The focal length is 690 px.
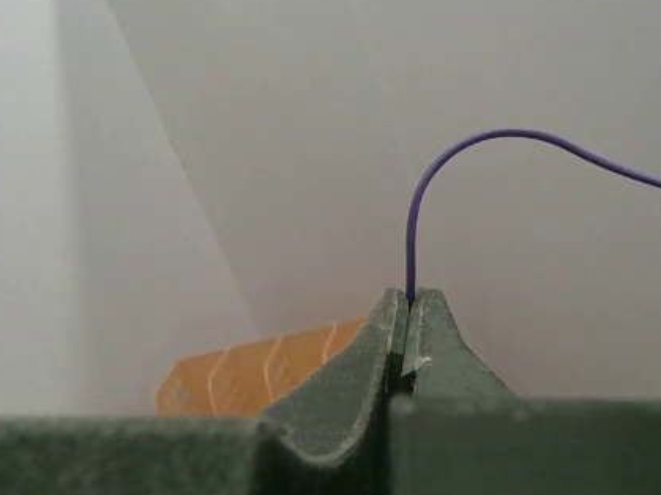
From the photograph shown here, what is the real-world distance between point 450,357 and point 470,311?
2.679ft

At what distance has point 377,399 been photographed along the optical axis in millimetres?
87

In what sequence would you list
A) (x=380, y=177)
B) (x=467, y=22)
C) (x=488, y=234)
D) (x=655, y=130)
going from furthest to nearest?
(x=380, y=177) > (x=488, y=234) > (x=467, y=22) > (x=655, y=130)

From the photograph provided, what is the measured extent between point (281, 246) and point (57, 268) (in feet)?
0.97

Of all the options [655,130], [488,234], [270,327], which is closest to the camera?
[655,130]

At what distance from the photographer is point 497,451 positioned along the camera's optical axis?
0.03 metres

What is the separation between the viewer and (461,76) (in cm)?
74.7

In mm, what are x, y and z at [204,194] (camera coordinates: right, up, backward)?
(-187, 82, -1094)

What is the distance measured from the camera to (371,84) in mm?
822

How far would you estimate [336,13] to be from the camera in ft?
2.64

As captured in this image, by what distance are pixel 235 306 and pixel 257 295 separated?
1.49 inches

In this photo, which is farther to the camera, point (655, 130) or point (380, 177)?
point (380, 177)

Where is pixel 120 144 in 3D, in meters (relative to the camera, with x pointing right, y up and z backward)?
(-0.281, 0.142, -0.989)

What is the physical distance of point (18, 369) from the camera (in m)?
0.88

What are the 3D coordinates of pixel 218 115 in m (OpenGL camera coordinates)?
(-0.153, 0.186, -0.997)

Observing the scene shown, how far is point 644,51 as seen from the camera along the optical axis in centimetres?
61.9

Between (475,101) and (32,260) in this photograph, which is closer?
(475,101)

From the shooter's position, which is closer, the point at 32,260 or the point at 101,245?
the point at 32,260

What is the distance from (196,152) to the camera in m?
1.06

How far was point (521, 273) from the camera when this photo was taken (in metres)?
0.82

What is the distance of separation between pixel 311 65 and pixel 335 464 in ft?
2.77

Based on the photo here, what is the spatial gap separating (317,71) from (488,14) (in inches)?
9.66

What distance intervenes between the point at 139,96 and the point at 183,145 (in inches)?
3.73
